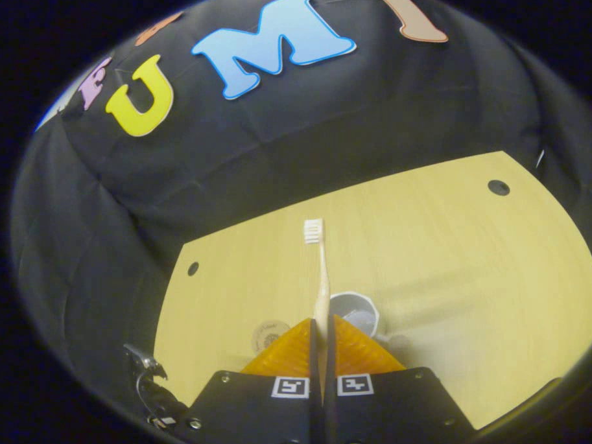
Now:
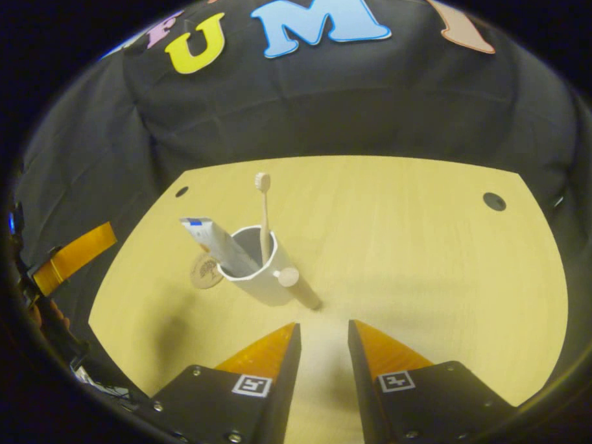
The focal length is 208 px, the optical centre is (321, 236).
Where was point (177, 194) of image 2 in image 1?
[189, 272]
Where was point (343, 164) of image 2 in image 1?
[351, 196]
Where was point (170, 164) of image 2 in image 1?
[164, 240]
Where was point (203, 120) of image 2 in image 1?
[182, 187]
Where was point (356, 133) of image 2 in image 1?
[349, 161]
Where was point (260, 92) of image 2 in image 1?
[236, 143]
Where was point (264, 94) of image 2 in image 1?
[240, 145]
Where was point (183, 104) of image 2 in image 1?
[153, 174]
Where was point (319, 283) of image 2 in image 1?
[403, 322]
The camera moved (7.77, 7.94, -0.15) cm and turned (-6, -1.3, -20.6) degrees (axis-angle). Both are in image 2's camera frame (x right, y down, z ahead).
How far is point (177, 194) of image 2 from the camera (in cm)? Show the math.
In image 1: (189, 272)
Lens distortion: too large to triangulate
Depth ≈ 62.7 cm
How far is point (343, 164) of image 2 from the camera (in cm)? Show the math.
In image 1: (351, 196)
Lens distortion: too large to triangulate
Depth ≈ 50.7 cm
